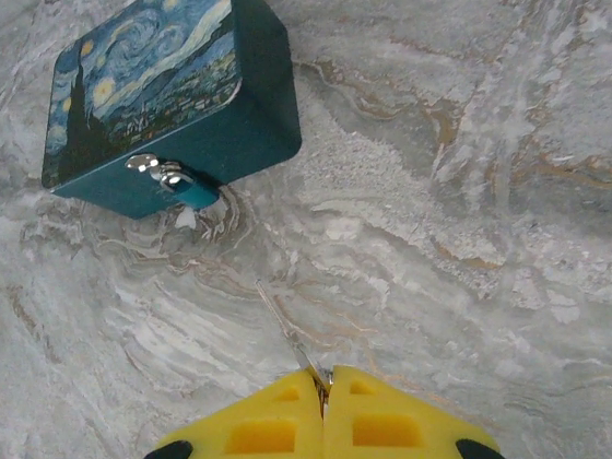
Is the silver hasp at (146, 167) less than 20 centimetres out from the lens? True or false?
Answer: false
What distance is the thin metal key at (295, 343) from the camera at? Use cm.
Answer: 25.0 centimetres
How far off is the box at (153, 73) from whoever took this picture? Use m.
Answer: 0.274 metres
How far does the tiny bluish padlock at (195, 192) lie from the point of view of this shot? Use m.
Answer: 0.302 metres
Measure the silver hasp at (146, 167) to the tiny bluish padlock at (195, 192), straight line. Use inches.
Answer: 1.5 inches
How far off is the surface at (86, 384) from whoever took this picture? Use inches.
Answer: 13.1 inches
